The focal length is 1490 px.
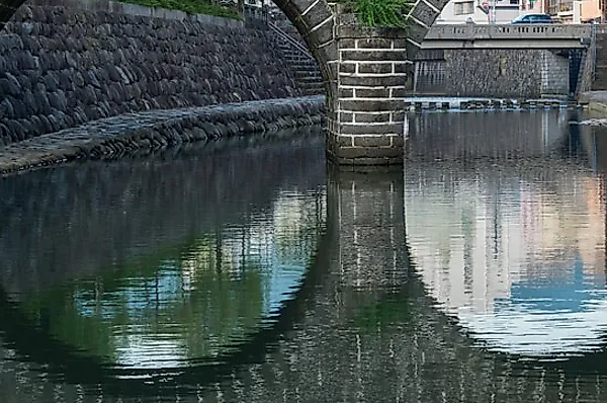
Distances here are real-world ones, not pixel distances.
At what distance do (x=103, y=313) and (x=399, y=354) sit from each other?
315cm

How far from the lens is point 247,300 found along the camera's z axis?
46.0 feet

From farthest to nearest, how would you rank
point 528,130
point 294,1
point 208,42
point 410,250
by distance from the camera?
point 208,42
point 528,130
point 294,1
point 410,250

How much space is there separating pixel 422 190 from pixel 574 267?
1031cm

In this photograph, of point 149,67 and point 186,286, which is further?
point 149,67

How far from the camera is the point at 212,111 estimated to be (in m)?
47.1

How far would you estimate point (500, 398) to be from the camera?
9.70 m

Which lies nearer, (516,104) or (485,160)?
(485,160)

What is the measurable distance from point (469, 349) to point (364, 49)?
18945 millimetres

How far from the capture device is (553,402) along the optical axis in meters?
9.59

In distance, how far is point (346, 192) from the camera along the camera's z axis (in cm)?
2550

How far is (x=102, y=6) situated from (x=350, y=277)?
32752 millimetres

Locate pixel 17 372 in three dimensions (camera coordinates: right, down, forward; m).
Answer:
(-2.04, 1.22, 10.76)

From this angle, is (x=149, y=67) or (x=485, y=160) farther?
(x=149, y=67)

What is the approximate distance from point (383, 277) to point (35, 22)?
2647 centimetres

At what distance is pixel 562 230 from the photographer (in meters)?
19.4

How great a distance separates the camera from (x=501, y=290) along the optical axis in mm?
14343

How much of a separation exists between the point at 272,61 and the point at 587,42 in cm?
1906

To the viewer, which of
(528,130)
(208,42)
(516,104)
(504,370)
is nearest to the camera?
(504,370)

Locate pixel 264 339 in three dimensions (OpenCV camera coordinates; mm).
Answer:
(-310, 1102, 11954)

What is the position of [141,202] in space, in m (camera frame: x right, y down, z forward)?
(-2.58, 0.01, 23.74)

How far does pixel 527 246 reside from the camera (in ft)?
57.9

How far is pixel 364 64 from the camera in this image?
29859 mm
